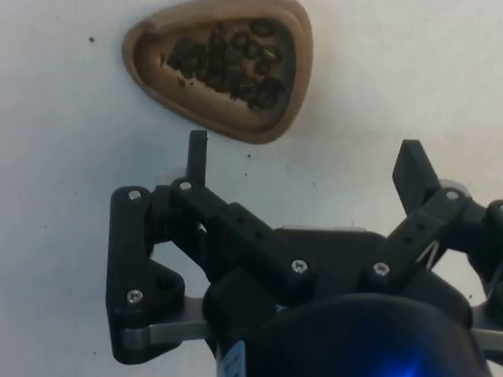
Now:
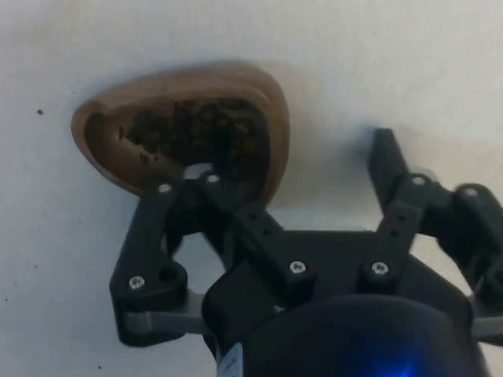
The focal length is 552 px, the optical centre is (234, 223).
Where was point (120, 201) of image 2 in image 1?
[157, 127]
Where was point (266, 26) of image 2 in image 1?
out of view
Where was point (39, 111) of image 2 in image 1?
[91, 39]
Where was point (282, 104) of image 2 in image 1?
[307, 30]
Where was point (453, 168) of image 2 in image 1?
[454, 97]
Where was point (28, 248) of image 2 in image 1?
[70, 173]
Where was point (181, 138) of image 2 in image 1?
[216, 64]
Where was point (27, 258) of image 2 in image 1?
[68, 183]
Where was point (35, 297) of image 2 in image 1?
[72, 223]
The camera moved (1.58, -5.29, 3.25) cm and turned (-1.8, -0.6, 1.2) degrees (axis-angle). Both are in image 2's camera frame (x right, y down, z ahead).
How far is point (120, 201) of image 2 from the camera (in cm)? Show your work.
Match in image 1: (157, 127)
Lens distortion: small
With the camera's turn undone = (157, 127) rotated by (1.8, 0.6, -1.2) degrees = (160, 111)
Parallax in y = 111 - 201 = -90 px
Pixels from centre = 111 - 223 = -112 px
Depth = (focal length * move down - pixels from centre * move ahead) / parallax = (552 * (-5.29) - (-112) * 3.25) / (-90) = (-2920.08 - (-364)) / (-90) = -2556.08 / (-90) = 28.4 cm
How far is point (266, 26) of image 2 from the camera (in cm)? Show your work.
Match in image 1: out of view, so can't triangulate
Depth by eye ~ 22.6 cm
